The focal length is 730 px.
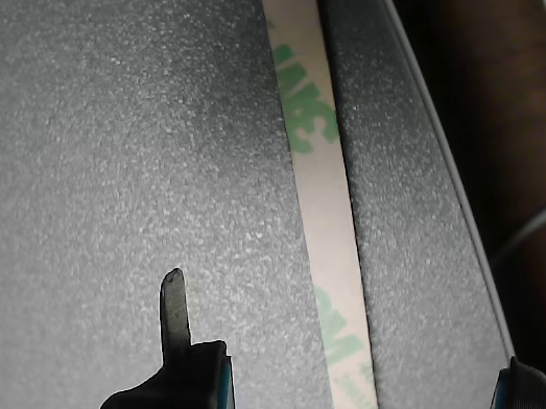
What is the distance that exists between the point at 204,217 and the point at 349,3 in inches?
2.26

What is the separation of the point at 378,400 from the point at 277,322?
36 millimetres

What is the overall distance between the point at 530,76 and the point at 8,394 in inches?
13.50

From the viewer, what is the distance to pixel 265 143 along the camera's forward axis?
154 mm

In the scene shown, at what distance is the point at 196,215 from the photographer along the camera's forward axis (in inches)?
6.34

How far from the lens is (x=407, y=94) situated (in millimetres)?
148

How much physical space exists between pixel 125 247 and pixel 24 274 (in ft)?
0.096

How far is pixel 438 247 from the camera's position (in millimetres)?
162

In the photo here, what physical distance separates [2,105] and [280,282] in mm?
77

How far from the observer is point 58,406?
0.186m

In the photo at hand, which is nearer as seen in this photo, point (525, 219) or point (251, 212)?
point (251, 212)

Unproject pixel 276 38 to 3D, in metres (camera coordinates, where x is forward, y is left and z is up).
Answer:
(0.141, -0.001, 0.033)

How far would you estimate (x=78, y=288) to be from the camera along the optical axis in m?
0.170

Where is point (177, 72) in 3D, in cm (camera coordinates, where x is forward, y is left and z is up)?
(14.7, 2.0, 2.8)

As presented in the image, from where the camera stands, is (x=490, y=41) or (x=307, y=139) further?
(x=490, y=41)

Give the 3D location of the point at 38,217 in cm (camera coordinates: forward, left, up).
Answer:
(16.3, 5.6, -0.3)

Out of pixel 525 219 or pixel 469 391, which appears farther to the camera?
pixel 525 219

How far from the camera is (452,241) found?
0.162m

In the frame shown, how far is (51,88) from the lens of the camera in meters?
0.149

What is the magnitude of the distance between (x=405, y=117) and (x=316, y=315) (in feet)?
0.173

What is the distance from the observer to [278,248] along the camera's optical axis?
0.538 ft
